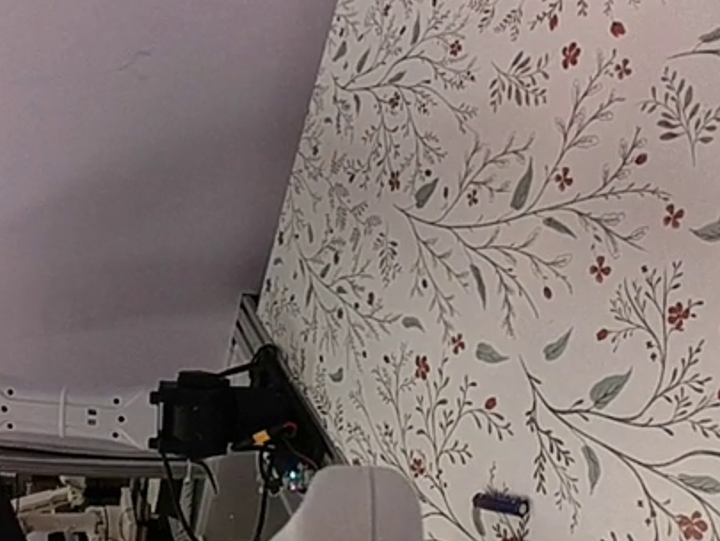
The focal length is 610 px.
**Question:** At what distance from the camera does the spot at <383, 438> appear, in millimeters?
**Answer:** 493 mm

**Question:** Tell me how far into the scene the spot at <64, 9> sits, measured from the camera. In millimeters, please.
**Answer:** 586 mm

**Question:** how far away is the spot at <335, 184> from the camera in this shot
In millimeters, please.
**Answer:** 623 mm

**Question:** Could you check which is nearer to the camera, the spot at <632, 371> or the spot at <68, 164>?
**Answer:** the spot at <632, 371>

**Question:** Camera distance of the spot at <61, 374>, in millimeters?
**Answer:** 762 mm

